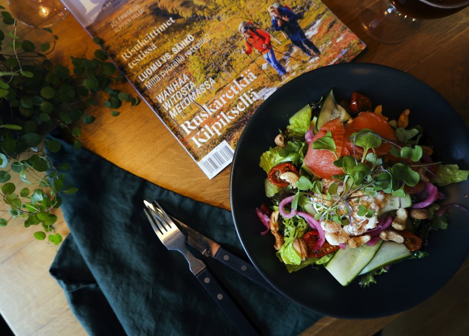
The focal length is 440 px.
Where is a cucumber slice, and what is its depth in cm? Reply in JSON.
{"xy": [350, 262], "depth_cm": 41.0}
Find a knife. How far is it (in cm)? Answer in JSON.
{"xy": [222, 255], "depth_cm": 45.5}
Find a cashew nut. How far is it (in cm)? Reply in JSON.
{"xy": [276, 230], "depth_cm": 41.5}
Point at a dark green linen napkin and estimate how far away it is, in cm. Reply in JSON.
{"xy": [144, 267], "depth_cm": 46.5}
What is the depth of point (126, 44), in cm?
47.7
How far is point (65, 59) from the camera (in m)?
0.478
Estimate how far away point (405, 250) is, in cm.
40.2
